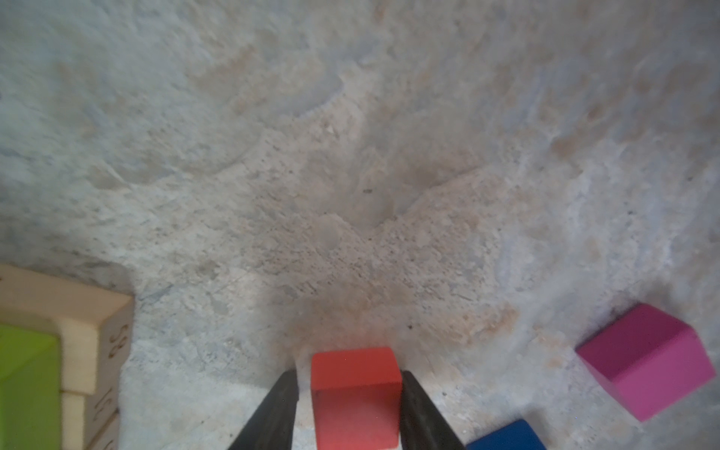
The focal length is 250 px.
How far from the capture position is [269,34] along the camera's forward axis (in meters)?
0.06

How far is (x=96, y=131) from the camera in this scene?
0.215ft

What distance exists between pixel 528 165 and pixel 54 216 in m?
0.14

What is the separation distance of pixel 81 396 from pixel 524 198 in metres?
0.15

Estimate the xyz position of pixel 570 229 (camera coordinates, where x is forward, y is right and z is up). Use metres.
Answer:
(0.086, 0.075, 0.003)

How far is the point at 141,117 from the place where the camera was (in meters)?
0.07

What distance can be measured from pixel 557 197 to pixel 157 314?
13.5 centimetres

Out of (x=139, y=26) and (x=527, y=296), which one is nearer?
(x=139, y=26)

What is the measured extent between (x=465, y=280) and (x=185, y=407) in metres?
0.11

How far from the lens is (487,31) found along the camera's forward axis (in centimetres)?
6.6

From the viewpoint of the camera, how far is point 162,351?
87 mm

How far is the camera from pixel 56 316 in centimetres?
6.6

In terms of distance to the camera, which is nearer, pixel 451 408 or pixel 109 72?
pixel 109 72

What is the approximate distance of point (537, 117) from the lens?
2.89 inches

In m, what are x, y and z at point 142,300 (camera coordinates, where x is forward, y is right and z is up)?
(0.081, -0.066, -0.018)

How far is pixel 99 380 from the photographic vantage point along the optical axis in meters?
0.07

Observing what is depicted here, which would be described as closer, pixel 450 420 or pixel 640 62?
pixel 640 62
